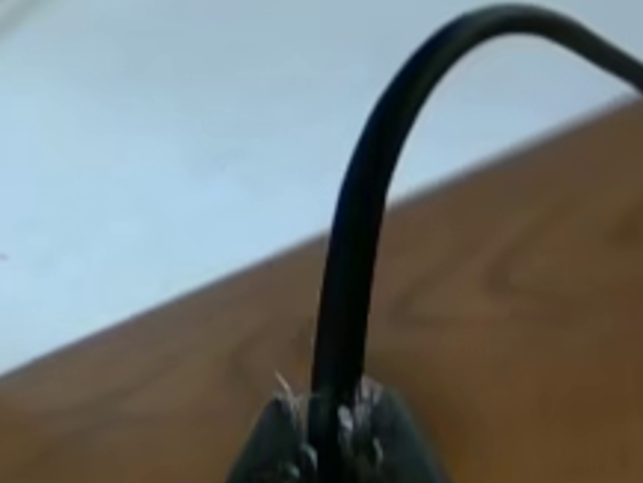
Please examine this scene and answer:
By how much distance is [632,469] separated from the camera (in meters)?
0.601

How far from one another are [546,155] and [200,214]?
32.7 centimetres

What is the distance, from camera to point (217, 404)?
909 millimetres

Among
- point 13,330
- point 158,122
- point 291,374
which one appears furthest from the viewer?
point 13,330

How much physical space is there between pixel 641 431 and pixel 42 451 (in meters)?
0.716

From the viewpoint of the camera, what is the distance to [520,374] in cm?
68.3

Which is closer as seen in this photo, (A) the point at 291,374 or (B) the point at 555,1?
(B) the point at 555,1

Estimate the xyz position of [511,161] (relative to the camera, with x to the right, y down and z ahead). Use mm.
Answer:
(149, -64, 757)

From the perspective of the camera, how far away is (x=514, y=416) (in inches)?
26.52

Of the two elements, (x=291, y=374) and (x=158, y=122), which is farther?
(x=291, y=374)

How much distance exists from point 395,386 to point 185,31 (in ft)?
1.032

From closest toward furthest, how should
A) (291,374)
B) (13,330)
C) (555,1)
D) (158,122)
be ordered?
(555,1)
(158,122)
(291,374)
(13,330)

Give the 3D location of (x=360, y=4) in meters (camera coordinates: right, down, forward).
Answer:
(0.026, -0.163, 0.647)

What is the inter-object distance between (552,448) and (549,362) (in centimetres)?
5.7

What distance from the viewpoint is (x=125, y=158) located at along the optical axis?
0.813 m

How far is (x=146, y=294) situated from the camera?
1.032 m

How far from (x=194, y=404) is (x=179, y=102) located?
0.323m

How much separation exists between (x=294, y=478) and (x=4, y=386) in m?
1.221

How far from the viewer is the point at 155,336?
1.024m

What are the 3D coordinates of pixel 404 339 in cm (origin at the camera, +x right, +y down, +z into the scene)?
(6.5, 7.5, 77.0)

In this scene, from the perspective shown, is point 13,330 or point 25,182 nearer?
point 25,182

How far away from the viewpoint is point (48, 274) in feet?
3.284

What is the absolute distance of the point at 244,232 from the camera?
916 millimetres
